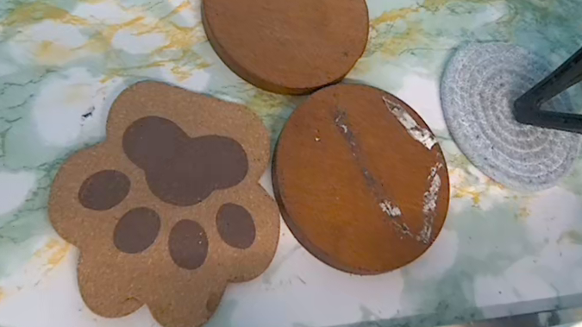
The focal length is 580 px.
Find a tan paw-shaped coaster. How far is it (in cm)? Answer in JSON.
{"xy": [167, 215], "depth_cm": 30.2}
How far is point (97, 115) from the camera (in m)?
0.318
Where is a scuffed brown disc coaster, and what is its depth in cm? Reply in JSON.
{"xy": [363, 189], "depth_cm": 33.8}
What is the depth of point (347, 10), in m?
0.387
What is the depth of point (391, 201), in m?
0.341
